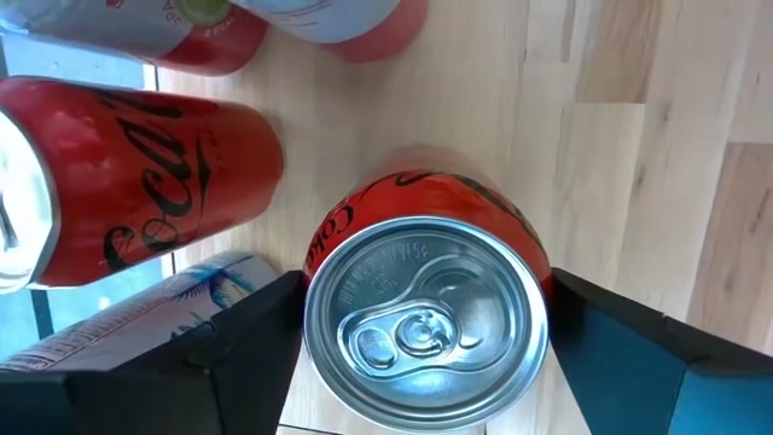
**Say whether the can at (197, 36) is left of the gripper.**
Yes.

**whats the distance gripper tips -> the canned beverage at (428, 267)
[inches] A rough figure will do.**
Around 1 inch, I'd say.

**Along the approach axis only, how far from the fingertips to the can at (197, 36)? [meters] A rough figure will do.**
0.07 meters in the pointing direction.

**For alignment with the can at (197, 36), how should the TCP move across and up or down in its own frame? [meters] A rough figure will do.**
You'd move 0.08 meters left and 0.07 meters up.

